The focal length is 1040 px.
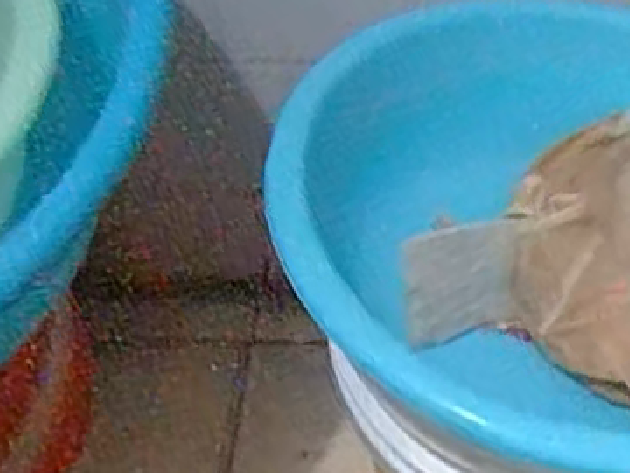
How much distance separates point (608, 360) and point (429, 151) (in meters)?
0.161

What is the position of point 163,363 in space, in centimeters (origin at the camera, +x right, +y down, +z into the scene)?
(-11.0, 9.3, 78.3)

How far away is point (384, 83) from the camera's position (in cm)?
61.5

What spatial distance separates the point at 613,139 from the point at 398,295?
18.8 cm

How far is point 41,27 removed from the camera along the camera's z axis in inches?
27.19

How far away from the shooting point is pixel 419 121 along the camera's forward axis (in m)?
0.618

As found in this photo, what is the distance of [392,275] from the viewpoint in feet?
1.918

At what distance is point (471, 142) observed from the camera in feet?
2.090

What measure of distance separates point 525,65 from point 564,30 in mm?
34

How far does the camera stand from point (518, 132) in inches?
25.95

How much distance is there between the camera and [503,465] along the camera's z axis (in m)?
0.521

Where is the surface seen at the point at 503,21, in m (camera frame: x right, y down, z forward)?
(0.121, -0.138, 0.655)

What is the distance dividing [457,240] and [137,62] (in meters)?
0.297

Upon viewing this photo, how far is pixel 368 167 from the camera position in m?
0.609

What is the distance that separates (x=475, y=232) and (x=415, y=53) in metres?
0.120

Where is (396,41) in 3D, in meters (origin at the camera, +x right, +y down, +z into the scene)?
(0.049, -0.118, 0.622)

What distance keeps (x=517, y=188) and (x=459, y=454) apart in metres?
0.180

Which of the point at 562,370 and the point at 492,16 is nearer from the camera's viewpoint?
the point at 562,370

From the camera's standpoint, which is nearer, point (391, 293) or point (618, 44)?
point (391, 293)

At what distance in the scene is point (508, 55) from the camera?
2.142 ft
